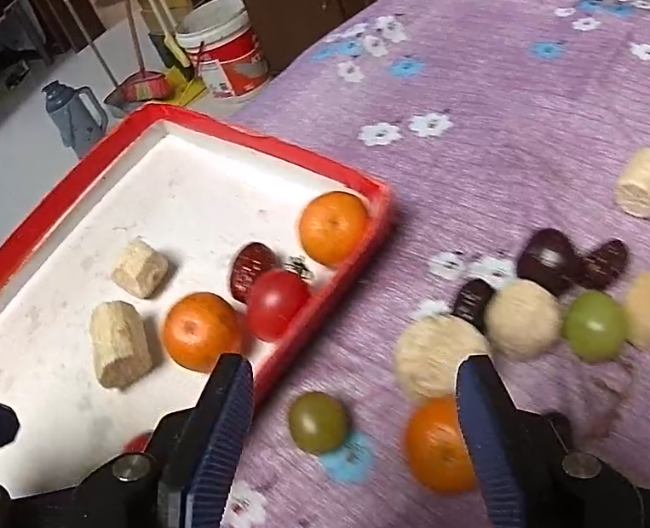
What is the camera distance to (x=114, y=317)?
0.24 m

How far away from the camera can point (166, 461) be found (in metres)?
0.08

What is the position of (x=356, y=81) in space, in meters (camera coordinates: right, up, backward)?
(0.022, 0.132, -0.364)

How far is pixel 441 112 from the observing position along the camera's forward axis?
0.31 m

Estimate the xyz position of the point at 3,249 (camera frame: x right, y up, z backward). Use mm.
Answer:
(-209, 7, -295)

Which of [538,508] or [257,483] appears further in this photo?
[257,483]

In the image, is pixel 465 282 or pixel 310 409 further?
pixel 465 282

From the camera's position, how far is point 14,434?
17.4cm

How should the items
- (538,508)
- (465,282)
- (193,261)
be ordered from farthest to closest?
1. (193,261)
2. (465,282)
3. (538,508)

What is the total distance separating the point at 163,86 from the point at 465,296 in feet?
7.14

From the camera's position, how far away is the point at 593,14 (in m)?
0.33

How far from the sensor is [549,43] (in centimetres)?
32.9

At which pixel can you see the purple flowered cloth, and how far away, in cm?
(551, 89), 29.2 cm

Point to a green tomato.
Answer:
(319,421)

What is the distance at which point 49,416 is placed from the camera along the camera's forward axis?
0.25 metres

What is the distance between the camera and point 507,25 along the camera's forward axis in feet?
1.18

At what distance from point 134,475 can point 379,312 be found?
6.72 inches

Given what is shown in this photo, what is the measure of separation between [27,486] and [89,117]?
2026 millimetres

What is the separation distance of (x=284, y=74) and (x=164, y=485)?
367 mm
